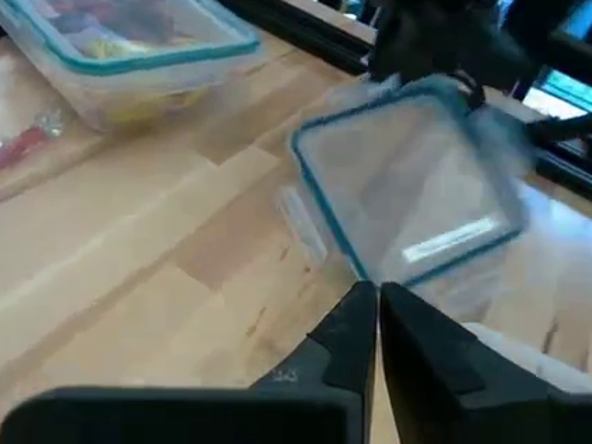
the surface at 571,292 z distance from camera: 16.6 inches
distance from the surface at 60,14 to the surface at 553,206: 22.0 inches
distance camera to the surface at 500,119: 22.5 inches
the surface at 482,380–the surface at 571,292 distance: 17.2 inches
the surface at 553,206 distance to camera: 20.5 inches
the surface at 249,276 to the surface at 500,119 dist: 16.1 inches
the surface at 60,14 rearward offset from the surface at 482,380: 14.7 inches
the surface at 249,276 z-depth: 14.0 inches
